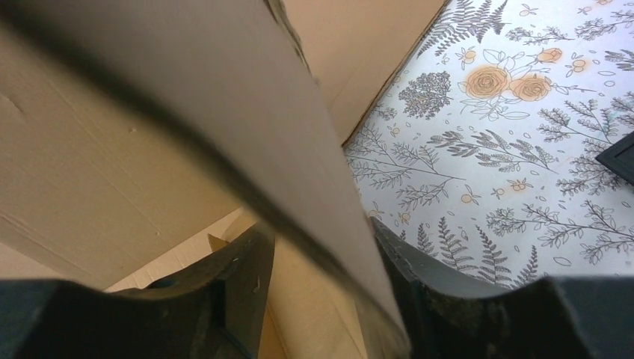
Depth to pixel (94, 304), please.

3.8 centimetres

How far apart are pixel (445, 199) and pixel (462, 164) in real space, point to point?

3.7 centimetres

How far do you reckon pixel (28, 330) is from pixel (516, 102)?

35.6 centimetres

